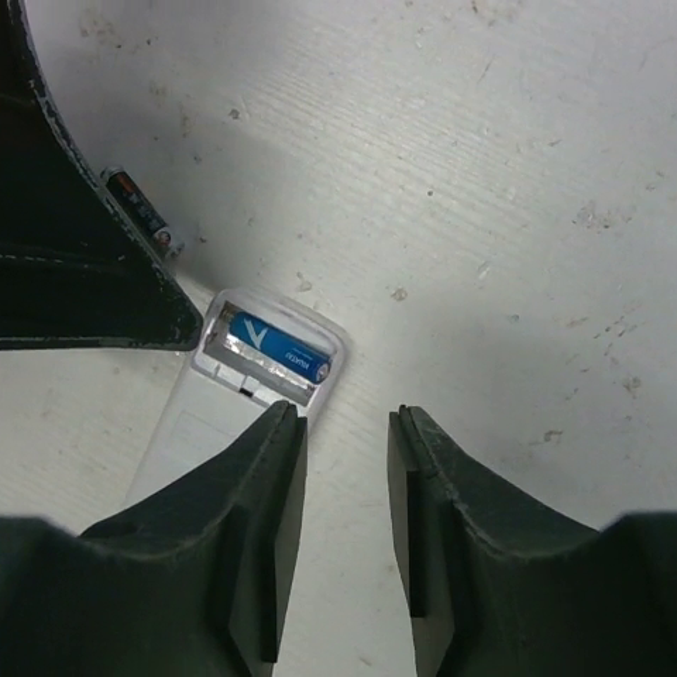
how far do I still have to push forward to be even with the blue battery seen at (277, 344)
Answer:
0.060 m
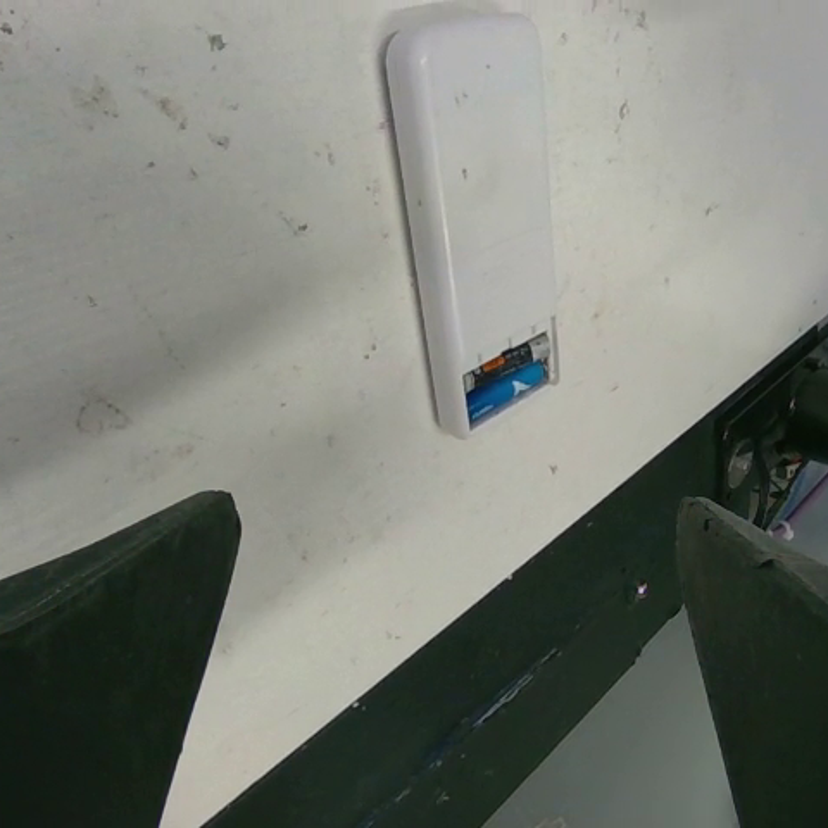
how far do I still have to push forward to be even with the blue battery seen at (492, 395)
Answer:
0.095 m
